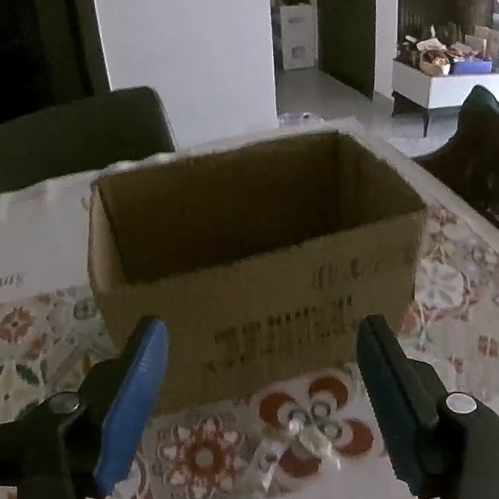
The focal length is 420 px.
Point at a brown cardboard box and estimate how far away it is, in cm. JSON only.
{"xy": [234, 223], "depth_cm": 39.7}
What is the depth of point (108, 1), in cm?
114.4
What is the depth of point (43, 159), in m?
0.66
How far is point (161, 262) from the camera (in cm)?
39.5
